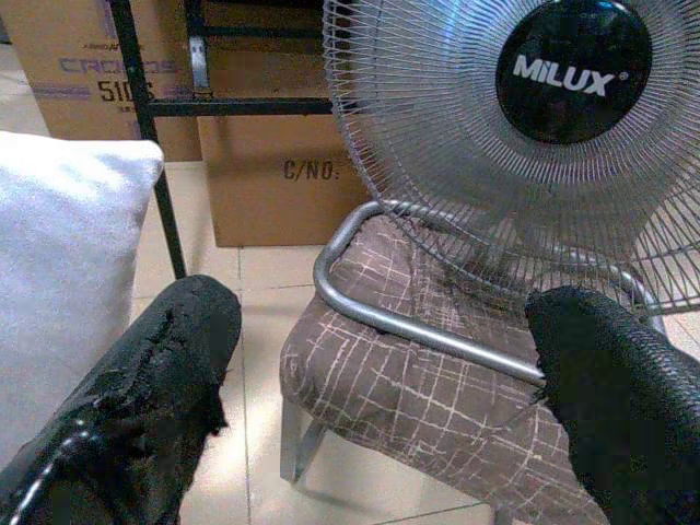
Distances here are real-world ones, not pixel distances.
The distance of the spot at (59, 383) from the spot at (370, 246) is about 42.4cm.
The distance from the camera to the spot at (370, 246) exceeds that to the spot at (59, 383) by 37.1cm.
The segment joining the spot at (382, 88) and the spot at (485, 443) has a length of 34.8cm.
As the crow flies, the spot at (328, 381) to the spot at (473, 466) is 16.6cm.
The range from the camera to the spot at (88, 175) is 23.4cm.
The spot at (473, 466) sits 43.1cm from the camera.
